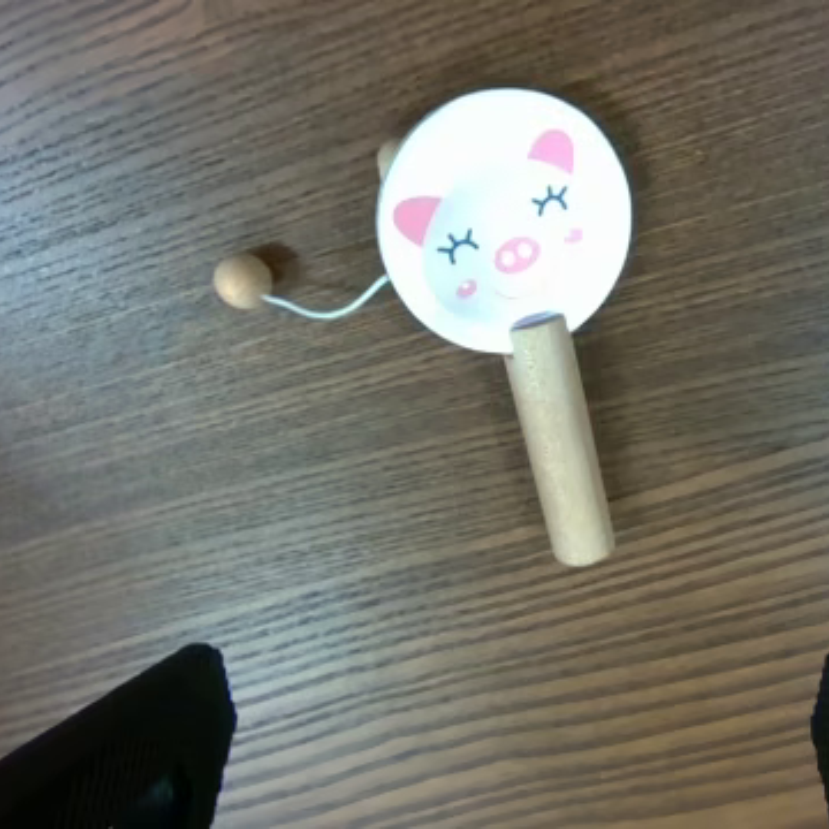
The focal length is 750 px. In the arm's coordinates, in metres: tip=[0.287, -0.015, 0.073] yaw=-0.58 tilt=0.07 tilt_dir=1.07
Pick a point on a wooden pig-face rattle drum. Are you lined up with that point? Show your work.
Wooden pig-face rattle drum: pixel (505, 194)
Where the gripper would land: (523, 454)
Offset right in the image ~ -0.004 m
Offset up in the image ~ 0.055 m
Image right, in the arm's axes = (cos(yaw), sin(yaw)) = (cos(-0.58), sin(-0.58)) = (0.836, -0.548)
Image up, in the arm's axes = (-sin(yaw), cos(yaw)) = (0.548, 0.836)
Move = offset right * image right + offset up * image up = -0.004 * (0.836, -0.548) + 0.055 * (0.548, 0.836) = (0.027, 0.048) m
Target = tip + move = (0.287, -0.015) + (0.027, 0.048) = (0.314, 0.033) m
Distance to move = sqrt(0.027**2 + 0.048**2) = 0.055 m
Lined up (within 0.02 m)? 0.055 >= 0.02, so no
